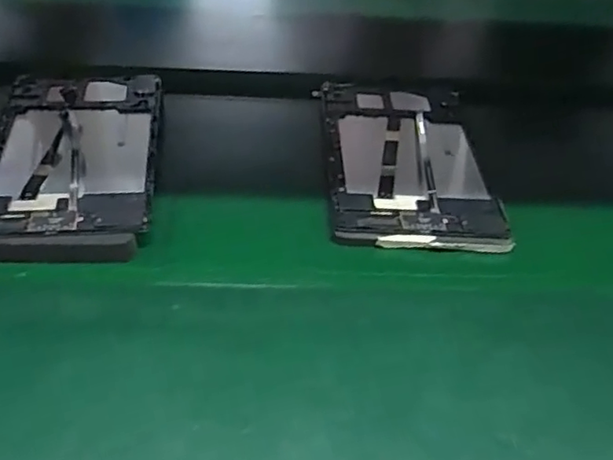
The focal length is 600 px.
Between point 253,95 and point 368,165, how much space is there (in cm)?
19.0

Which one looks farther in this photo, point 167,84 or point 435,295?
point 167,84

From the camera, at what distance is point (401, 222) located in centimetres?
51.9

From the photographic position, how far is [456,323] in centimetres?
45.5

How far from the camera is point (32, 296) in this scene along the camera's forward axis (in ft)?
1.44

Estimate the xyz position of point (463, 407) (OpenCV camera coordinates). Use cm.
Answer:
(10.2, 11.6, 40.1)

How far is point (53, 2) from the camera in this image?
84.1 centimetres

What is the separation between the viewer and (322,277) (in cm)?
48.2

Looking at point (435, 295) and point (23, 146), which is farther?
point (23, 146)

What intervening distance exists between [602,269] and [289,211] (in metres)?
0.26

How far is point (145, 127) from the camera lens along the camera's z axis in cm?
57.1

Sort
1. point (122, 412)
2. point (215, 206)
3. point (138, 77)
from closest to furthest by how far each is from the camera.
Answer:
point (122, 412) → point (215, 206) → point (138, 77)

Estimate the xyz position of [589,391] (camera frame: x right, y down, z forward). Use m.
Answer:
(0.189, 0.109, 0.419)

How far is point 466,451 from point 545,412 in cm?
6.5

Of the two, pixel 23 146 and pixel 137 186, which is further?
pixel 23 146

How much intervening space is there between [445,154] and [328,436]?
1.072 feet

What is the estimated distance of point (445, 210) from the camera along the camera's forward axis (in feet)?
1.75

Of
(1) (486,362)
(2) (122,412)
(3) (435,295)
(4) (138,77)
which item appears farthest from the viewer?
(4) (138,77)

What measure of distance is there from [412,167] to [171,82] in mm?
297

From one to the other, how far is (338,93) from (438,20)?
30.5cm

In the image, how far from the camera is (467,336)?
1.462 ft

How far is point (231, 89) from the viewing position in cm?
69.4

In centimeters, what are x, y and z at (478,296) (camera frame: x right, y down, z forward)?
(13.3, 5.2, 48.0)
